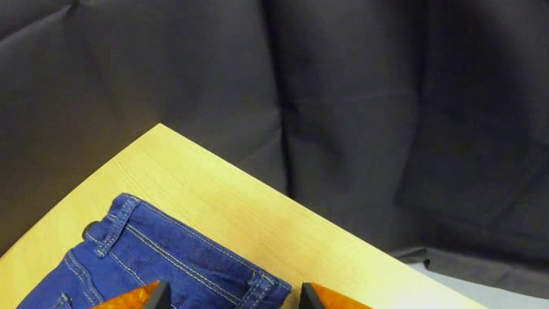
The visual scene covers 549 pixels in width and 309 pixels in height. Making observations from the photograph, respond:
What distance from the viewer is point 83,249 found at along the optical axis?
0.471 ft

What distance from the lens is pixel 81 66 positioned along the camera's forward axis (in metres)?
0.184

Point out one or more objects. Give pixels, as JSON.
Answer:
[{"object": "waist", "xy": [187, 280]}]

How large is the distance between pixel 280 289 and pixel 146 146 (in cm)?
21.6

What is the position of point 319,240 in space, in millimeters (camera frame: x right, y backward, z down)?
(32, -162, 63)

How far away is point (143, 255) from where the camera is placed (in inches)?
5.73

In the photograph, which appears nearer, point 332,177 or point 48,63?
point 48,63

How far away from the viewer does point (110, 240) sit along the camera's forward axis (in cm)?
15.0

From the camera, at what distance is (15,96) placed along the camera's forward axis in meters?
0.139

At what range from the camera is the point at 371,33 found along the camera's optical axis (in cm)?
29.9

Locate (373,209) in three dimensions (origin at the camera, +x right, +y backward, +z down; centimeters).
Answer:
(21.0, -50.5, 12.3)

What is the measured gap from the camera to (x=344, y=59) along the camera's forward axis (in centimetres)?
33.7

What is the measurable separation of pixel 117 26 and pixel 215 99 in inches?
6.78

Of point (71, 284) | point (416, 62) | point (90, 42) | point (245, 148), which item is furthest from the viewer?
point (245, 148)

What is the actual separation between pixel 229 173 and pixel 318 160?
0.285 m

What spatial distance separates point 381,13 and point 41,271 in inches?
20.33

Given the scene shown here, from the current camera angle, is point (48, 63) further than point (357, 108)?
No

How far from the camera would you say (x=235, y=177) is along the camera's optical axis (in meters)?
0.210
